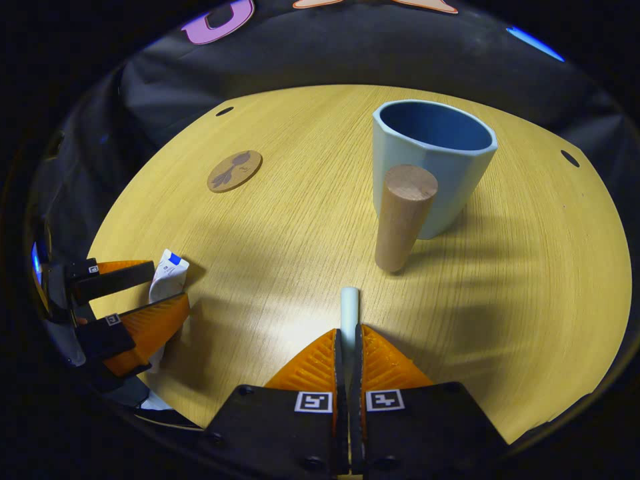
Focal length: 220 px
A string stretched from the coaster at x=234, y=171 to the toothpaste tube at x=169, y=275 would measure 169 millimetres.
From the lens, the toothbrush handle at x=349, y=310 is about 142 millimetres away.
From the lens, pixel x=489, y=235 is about 151 millimetres away.
